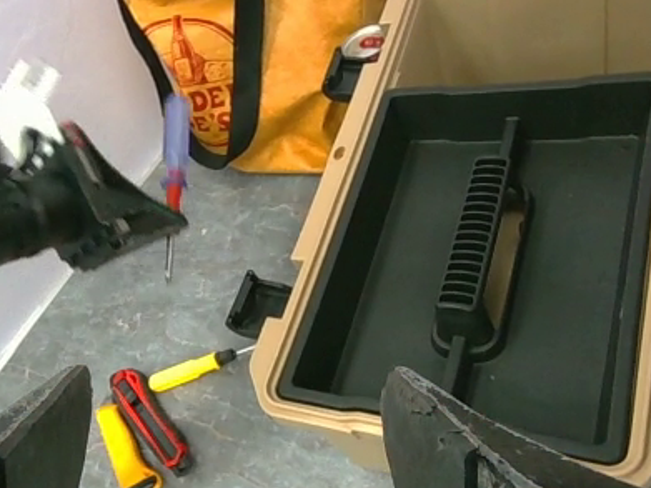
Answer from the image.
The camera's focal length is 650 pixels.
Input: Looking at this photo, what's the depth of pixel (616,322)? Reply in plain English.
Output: Estimated at 412 millimeters.
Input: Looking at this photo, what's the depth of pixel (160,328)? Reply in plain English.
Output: Estimated at 724 millimeters.
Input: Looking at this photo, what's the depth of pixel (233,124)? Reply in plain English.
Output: Estimated at 738 millimeters.
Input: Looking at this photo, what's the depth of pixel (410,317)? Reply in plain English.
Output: Estimated at 485 millimeters.
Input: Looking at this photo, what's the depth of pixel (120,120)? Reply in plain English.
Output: Estimated at 919 millimeters.
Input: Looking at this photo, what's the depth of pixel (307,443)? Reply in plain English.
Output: Estimated at 587 millimeters.
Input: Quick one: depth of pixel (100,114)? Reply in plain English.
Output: The depth is 888 millimeters.
